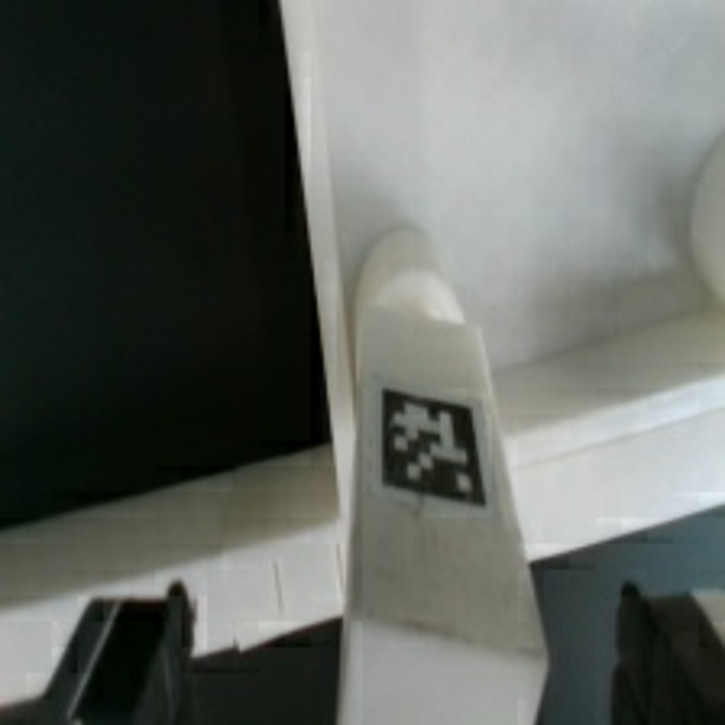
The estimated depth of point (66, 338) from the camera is 168 mm.
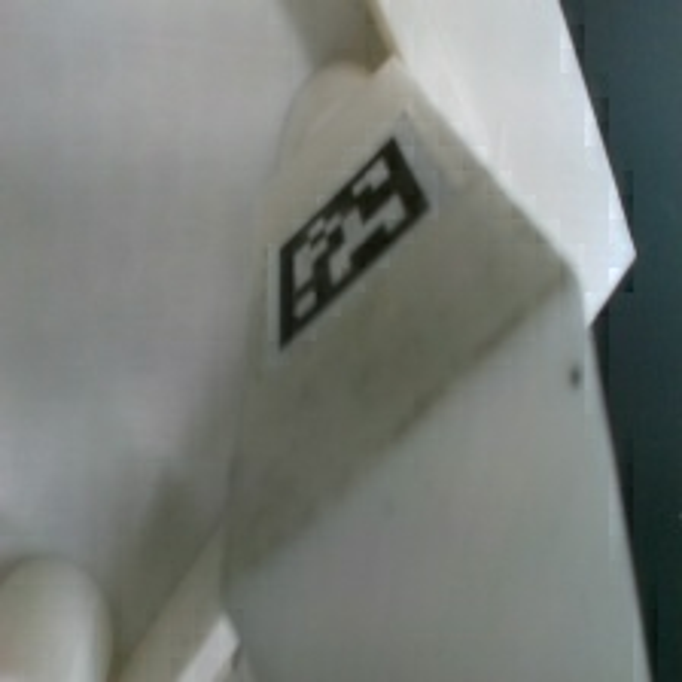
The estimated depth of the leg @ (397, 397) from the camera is 43 mm.
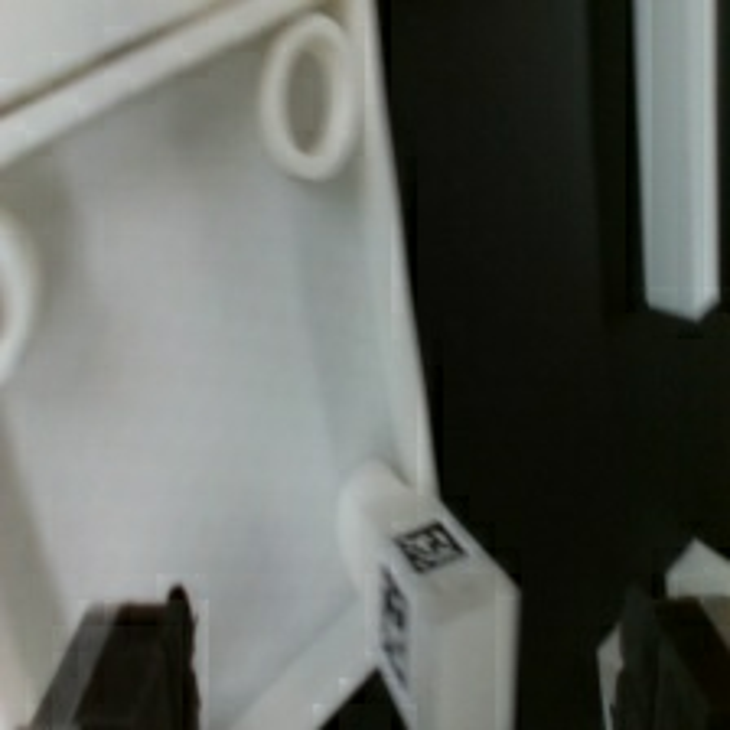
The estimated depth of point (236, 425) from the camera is 218 mm.
